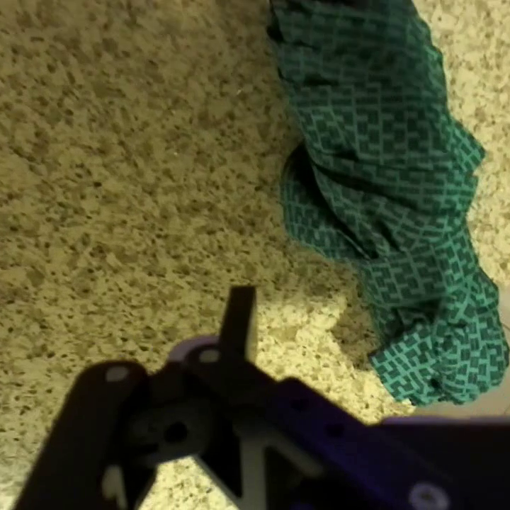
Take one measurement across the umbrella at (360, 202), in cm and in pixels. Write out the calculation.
Physical span ≈ 8.8 cm
Edges: (283, 212), (475, 188)
Apparent span = √((475 − 283)² + (212 − 188)²) = 193 px
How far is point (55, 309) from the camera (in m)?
0.249
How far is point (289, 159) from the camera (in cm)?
25.1
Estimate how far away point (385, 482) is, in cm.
7.2
